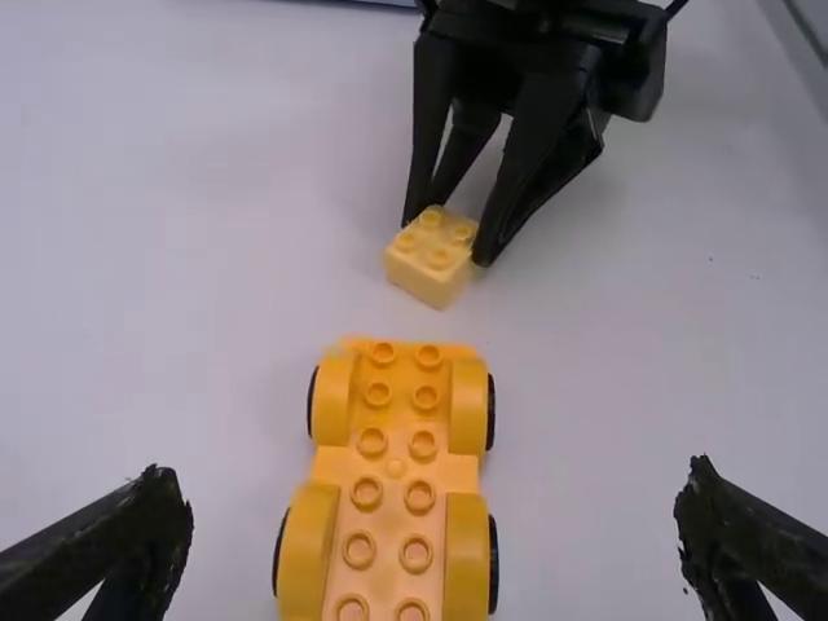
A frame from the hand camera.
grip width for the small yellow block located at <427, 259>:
3.5 centimetres
